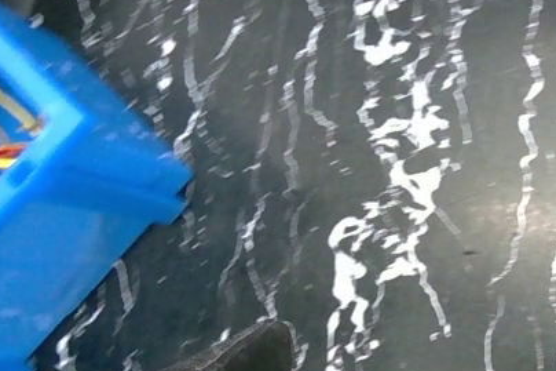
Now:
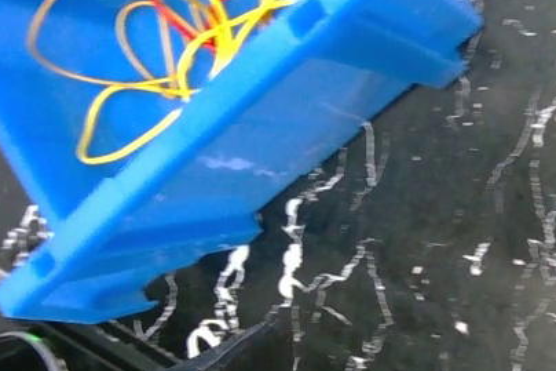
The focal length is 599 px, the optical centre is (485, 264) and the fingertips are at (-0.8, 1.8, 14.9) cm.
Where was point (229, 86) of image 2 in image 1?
out of view
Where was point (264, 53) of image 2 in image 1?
out of view
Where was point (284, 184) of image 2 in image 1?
[51, 326]
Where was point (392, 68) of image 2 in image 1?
[121, 209]
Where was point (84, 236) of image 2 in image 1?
out of view
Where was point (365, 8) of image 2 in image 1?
[70, 162]
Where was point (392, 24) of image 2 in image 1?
[102, 174]
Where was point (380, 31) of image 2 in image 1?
[93, 179]
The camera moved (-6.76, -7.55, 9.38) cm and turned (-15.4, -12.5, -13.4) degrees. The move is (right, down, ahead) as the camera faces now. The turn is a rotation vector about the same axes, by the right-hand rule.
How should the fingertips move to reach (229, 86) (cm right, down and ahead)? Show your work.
In image 1: out of view, so can't triangulate
Depth ≈ 17.3 cm
Right of the camera = (x - centre x) · depth / focal length = (229 - 485) · 17.3 / 599 = -7.4 cm
Down from the camera = (y - centre y) · depth / focal length = (86 - 264) · 17.3 / 599 = -5.1 cm
Offset = (right, down, depth) - fingertips = (-7.4, -5.1, 17.3) - (-0.8, 1.8, 14.9) = (-6.6, -6.9, 2.4) cm
Between the fingers? no
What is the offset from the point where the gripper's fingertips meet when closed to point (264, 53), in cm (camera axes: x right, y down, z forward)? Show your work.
In image 1: out of view, so can't triangulate
Depth ≈ 16.7 cm
Right of the camera = (x - centre x) · depth / focal length = (264 - 485) · 16.7 / 599 = -6.2 cm
Down from the camera = (y - centre y) · depth / focal length = (53 - 264) · 16.7 / 599 = -5.9 cm
Offset = (right, down, depth) - fingertips = (-6.2, -5.9, 16.7) - (-0.8, 1.8, 14.9) = (-5.4, -7.7, 1.8) cm
Between the fingers? no
